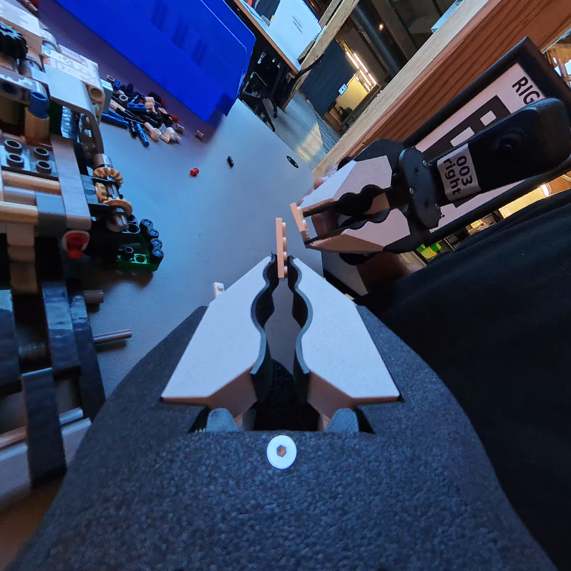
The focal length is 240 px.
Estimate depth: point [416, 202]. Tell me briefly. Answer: The camera is 20.2 cm from point [416, 202].
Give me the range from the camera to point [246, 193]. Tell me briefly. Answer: Its depth is about 30.9 cm.
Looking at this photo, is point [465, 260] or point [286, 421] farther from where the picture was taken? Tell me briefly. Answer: It would be point [465, 260].
